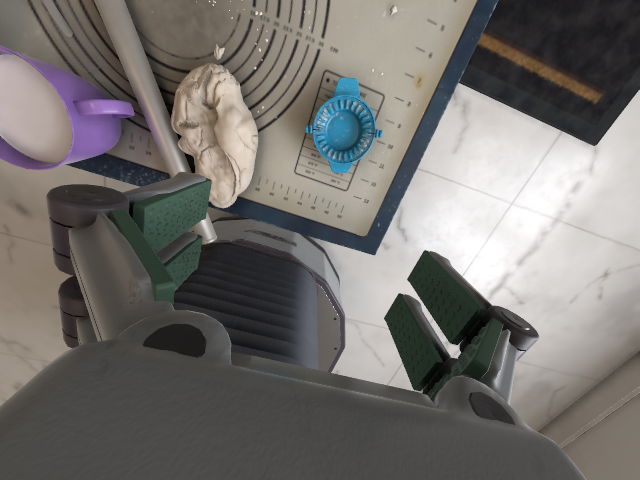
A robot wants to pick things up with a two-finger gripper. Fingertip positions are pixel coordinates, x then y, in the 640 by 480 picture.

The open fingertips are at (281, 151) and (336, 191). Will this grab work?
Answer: No

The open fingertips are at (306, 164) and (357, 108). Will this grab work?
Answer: No

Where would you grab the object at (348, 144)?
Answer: [[316, 157], [371, 103]]

